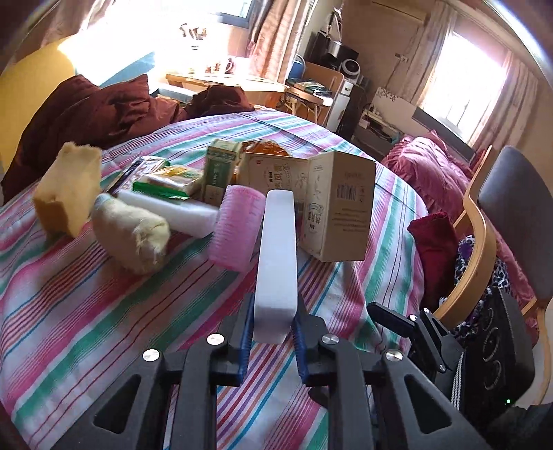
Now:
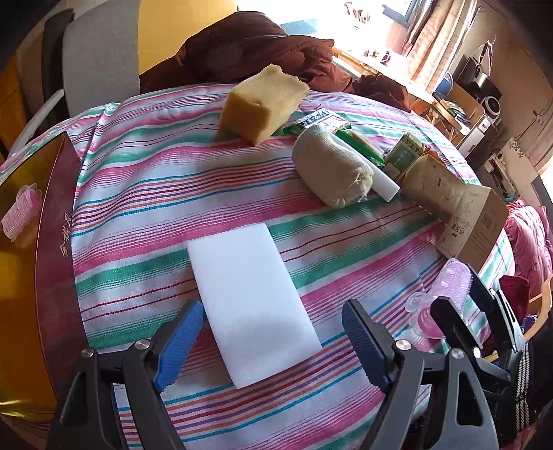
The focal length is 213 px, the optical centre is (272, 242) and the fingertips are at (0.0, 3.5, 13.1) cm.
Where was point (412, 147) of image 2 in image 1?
[222, 156]
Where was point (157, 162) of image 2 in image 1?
[11, 292]
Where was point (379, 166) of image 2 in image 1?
[184, 200]
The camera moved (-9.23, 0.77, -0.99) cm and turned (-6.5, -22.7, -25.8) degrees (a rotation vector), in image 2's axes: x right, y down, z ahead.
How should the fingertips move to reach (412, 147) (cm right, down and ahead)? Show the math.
In image 1: (222, 156)
Lens distortion: too large to triangulate
Depth ≈ 19.1 cm
Right of the camera ≈ 16.4 cm
Down from the camera ≈ -11.0 cm
From the fingertips = (right, down, depth) − fingertips = (16.4, -11.0, 19.1) − (0.0, 3.5, 13.1) = (16.4, -14.5, 6.0) cm
Would closing now pinch that exact spot? no
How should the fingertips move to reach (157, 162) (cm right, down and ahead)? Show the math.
In image 1: (11, 292)
Lens distortion: too large to triangulate
Depth ≈ 18.4 cm
Right of the camera ≈ -11.8 cm
Down from the camera ≈ -8.2 cm
From the fingertips = (right, down, depth) − fingertips = (-11.8, -8.2, 18.4) − (0.0, 3.5, 13.1) = (-11.8, -11.7, 5.3) cm
Would closing now pinch that exact spot? no
